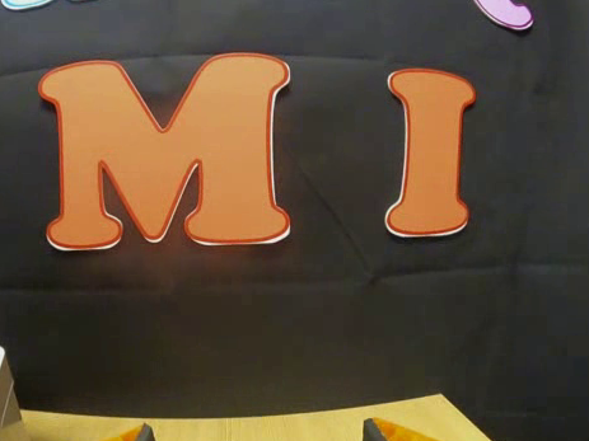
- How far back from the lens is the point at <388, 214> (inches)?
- Approximately 24.8 inches.
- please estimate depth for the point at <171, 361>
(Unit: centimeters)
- The depth is 60.2 centimeters.
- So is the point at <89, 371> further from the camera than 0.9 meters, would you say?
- No.
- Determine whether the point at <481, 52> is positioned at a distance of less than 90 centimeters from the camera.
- Yes.
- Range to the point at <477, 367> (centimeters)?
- 70.2 centimeters or so.
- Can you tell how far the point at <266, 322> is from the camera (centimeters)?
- It's about 61.9 centimeters away.
